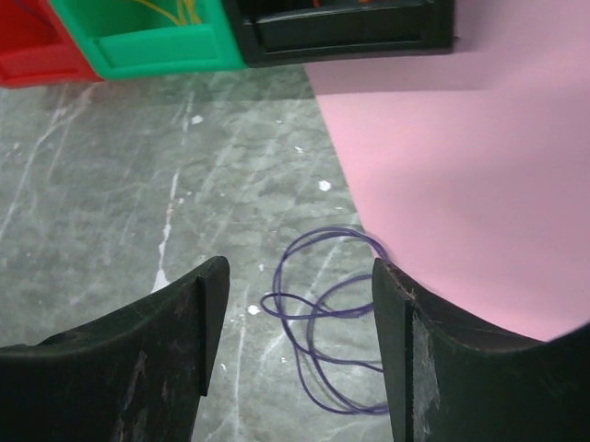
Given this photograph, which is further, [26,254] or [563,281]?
[26,254]

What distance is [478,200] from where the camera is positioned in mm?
211

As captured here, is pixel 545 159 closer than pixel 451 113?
Yes

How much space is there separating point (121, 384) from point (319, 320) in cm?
18.7

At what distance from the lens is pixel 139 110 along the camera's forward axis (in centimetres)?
31.8

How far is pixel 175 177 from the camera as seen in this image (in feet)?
0.98

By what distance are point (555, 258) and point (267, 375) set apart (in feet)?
0.60

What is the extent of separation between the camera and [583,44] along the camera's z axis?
194 mm

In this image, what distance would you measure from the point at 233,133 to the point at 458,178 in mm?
152

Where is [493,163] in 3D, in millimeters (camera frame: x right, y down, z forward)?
(107, -31, 209)

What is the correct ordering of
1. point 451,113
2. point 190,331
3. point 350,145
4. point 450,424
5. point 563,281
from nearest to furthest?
point 450,424, point 190,331, point 563,281, point 451,113, point 350,145

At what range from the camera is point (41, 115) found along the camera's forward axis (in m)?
0.37

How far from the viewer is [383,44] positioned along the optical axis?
8.05 inches

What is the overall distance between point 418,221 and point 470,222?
0.090 ft

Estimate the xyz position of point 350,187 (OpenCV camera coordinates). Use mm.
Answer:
(34, -20, 241)

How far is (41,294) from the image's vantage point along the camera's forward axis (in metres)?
0.36

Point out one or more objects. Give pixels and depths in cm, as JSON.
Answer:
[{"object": "pink sheet", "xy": [516, 175], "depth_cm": 20.4}]

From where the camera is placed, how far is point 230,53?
0.781 ft
